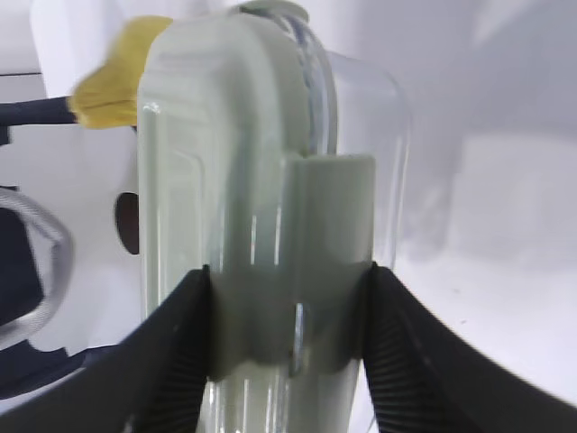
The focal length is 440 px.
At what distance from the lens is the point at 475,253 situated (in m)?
0.173

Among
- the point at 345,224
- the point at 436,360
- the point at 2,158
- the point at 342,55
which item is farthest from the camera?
the point at 2,158

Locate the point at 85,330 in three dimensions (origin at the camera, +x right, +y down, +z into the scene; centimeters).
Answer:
(-17.0, 10.8, 36.9)

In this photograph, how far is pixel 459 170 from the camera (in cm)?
16.9

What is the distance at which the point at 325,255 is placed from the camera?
101 mm

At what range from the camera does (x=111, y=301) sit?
375mm

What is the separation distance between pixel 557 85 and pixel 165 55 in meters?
0.120

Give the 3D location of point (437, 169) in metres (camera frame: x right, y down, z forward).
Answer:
(0.059, -0.012, 0.177)

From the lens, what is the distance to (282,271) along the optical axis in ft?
0.331

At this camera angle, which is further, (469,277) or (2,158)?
(2,158)

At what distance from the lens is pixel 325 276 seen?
102 millimetres

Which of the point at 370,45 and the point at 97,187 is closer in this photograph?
the point at 370,45

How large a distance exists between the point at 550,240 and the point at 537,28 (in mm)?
68

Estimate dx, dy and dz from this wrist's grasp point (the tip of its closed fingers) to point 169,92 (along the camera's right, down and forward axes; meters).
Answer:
(-0.036, -0.058, 0.014)

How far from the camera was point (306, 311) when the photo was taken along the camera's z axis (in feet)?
0.336

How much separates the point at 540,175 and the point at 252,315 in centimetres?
10.5

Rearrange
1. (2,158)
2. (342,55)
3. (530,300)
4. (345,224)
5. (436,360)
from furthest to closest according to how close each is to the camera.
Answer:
1. (2,158)
2. (342,55)
3. (530,300)
4. (345,224)
5. (436,360)

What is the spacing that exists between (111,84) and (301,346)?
8.20 inches

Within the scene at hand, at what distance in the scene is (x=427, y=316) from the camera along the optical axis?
90 mm

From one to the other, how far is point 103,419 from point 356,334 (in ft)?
0.220

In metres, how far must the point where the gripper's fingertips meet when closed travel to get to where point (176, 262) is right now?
0.047

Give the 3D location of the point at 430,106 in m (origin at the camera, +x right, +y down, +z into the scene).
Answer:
(0.054, -0.036, 0.172)

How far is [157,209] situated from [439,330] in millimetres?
107

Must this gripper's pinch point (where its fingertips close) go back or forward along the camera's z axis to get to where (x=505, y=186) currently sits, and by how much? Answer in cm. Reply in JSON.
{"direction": "forward", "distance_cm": 3.5}

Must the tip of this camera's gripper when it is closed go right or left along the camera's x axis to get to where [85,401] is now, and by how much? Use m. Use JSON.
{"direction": "left", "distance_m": 0.027}

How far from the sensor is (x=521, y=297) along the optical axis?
0.162 metres

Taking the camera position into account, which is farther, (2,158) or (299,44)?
(2,158)
